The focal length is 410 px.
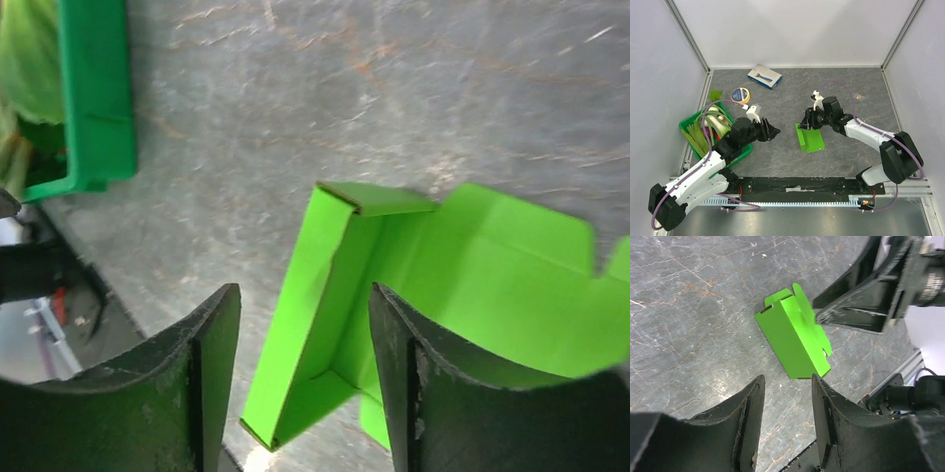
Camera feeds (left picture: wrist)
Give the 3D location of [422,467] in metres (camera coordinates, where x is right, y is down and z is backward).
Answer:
(0.021, 0.045, -0.079)

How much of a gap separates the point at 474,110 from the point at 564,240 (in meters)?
0.076

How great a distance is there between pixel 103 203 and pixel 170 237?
0.368 feet

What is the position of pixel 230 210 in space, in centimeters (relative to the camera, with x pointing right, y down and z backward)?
(-6.3, -1.9, -31.0)

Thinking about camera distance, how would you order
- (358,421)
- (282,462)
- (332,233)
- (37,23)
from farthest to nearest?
(37,23) → (282,462) → (358,421) → (332,233)

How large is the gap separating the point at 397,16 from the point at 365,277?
0.482 feet

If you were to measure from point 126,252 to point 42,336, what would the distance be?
0.230m

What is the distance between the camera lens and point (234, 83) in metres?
0.301

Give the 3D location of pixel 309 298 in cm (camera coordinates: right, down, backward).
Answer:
(-0.2, 2.6, -17.1)

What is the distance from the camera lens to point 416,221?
22.6cm

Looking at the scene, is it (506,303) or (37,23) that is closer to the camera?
(506,303)

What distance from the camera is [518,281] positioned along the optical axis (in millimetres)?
199

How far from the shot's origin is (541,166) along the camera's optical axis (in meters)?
0.192

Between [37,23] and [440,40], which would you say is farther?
[37,23]

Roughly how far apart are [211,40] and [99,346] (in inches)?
12.68

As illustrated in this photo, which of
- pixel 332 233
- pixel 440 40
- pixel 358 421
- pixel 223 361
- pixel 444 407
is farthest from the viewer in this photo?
pixel 358 421

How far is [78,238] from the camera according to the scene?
1.464 feet

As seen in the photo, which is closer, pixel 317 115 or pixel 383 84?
pixel 383 84

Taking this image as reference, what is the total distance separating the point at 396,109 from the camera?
231 mm

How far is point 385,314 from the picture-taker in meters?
0.115

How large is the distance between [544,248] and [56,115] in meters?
0.364

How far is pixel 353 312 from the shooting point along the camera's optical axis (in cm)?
24.7

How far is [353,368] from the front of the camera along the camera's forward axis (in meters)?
0.251
